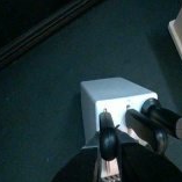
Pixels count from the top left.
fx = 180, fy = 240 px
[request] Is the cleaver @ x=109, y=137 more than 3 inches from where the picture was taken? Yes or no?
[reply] Yes.
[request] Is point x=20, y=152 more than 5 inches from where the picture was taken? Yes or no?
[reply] Yes.
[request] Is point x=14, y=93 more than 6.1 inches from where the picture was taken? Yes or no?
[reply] Yes.
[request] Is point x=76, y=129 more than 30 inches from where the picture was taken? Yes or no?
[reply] No.
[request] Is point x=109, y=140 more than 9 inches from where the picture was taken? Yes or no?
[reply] No.
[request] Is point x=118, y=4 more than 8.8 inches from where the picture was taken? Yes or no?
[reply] Yes.
